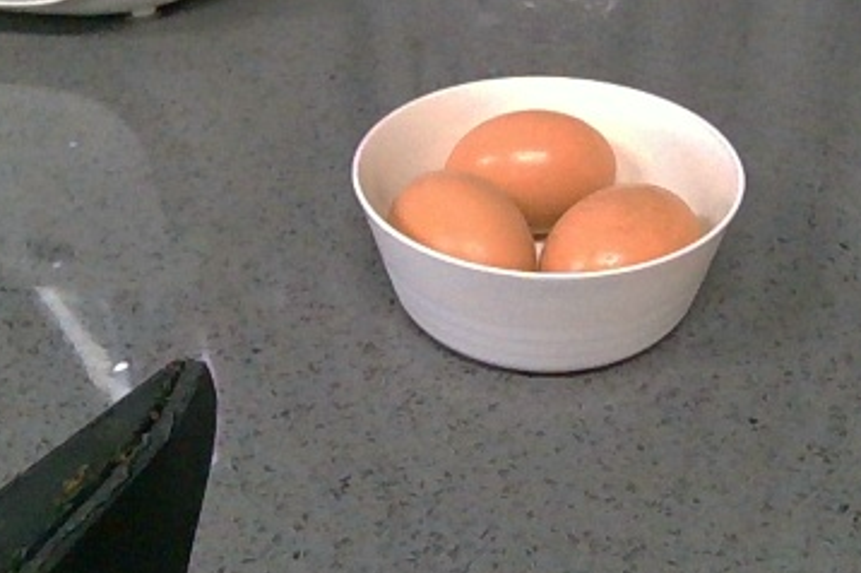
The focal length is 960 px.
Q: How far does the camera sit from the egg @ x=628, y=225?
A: approx. 265 millimeters
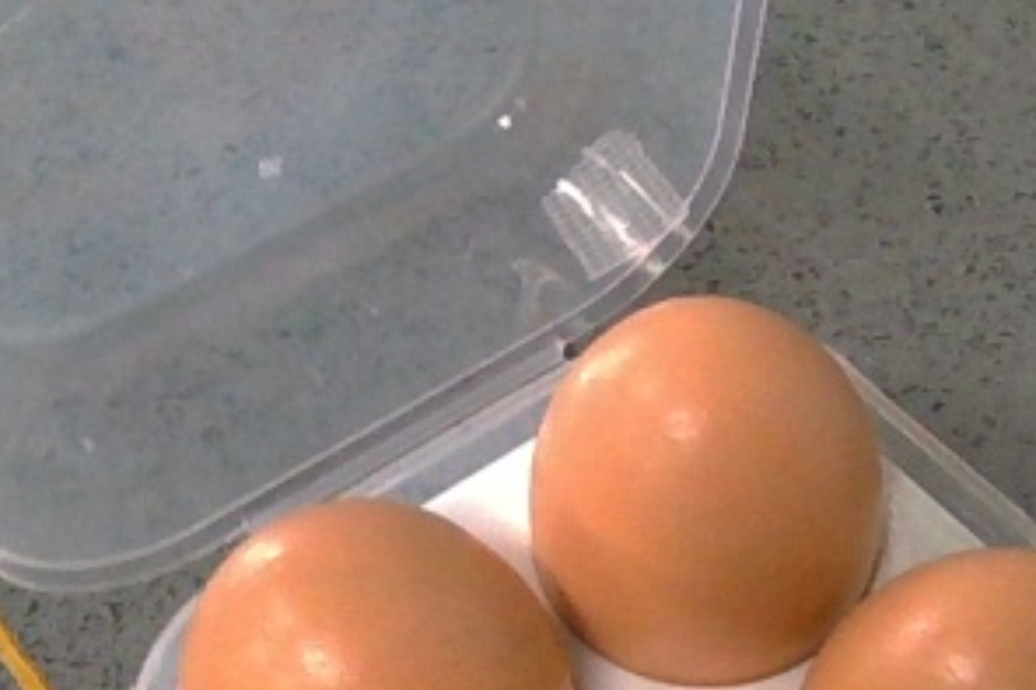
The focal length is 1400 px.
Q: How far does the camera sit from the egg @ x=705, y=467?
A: approx. 149 millimeters
